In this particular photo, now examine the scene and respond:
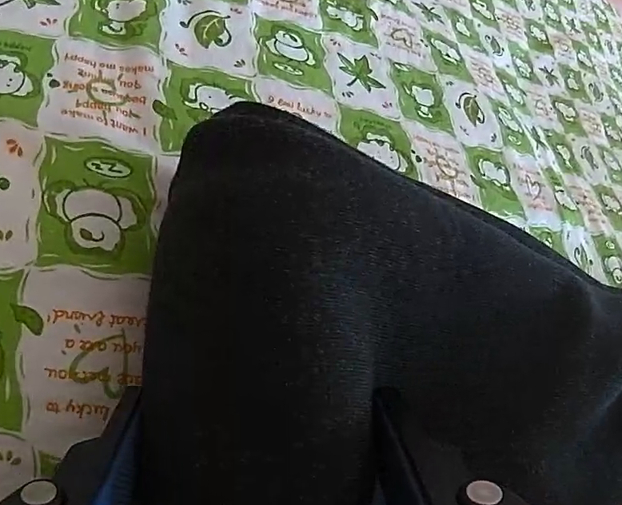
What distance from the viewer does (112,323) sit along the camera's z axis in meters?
0.12

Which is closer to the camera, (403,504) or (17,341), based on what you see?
(403,504)

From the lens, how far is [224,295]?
0.11 m

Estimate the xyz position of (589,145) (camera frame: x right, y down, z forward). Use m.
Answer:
(0.244, -0.093, 0.373)

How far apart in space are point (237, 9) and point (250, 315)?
16.7 centimetres

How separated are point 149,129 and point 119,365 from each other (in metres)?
0.08

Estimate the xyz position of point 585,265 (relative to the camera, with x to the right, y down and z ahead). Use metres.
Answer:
(0.177, 0.007, 0.282)

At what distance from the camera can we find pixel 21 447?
0.10 metres

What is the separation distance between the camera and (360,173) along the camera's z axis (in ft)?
0.42

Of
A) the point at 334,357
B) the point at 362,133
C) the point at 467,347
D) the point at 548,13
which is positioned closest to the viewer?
the point at 334,357

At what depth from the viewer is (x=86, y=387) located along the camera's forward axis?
0.11m

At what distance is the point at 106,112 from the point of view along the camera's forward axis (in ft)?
0.50

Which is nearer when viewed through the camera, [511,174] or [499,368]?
[499,368]

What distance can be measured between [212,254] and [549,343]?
0.11 meters

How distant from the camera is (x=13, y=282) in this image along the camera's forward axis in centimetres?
11.4

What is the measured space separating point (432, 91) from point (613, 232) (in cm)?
18.2

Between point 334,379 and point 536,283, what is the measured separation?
0.09m

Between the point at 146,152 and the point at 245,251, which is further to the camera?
the point at 146,152

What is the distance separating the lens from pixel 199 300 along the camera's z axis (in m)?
0.11

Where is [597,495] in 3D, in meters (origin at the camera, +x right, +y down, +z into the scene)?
(0.103, 0.083, 0.137)

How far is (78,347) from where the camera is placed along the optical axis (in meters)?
0.12

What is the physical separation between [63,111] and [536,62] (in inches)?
16.13

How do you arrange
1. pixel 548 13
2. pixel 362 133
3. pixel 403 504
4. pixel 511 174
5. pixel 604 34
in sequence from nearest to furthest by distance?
1. pixel 403 504
2. pixel 362 133
3. pixel 511 174
4. pixel 548 13
5. pixel 604 34
